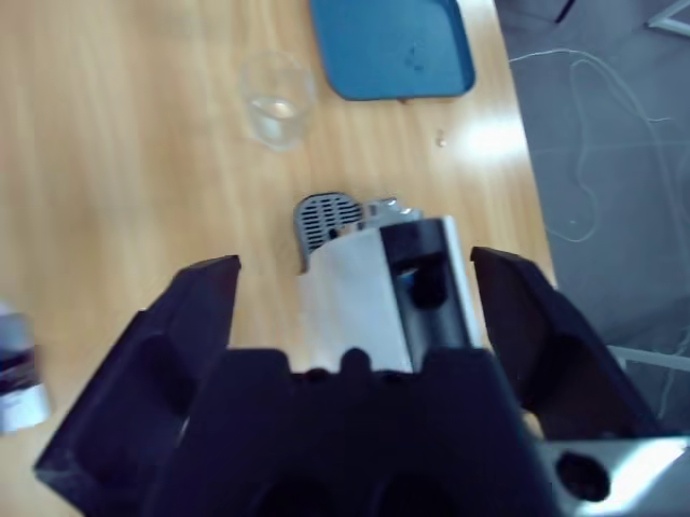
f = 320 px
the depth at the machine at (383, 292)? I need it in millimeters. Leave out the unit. 203
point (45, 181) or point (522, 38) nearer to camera point (45, 181)
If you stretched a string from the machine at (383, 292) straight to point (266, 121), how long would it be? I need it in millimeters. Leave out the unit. 306
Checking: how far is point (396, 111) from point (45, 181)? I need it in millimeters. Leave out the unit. 423
